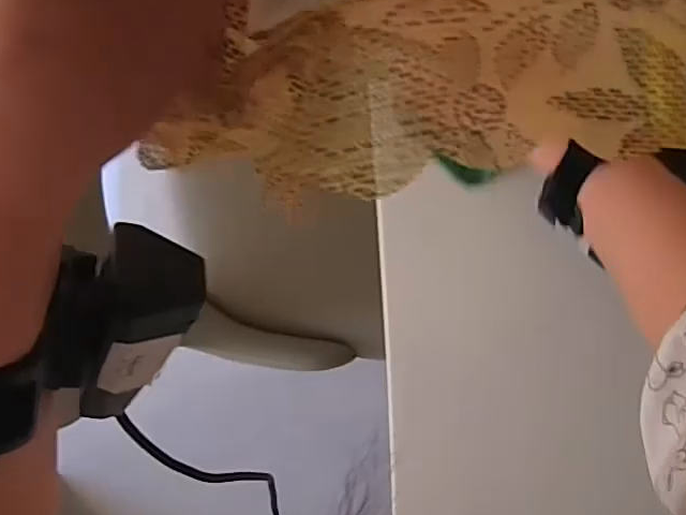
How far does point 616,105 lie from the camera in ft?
0.402

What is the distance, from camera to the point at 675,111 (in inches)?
4.73

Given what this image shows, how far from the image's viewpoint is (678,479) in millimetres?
232

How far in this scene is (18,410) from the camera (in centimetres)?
16.2

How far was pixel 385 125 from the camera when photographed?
125 millimetres

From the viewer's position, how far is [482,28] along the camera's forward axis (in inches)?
4.61

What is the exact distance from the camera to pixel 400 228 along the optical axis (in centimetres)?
46.9
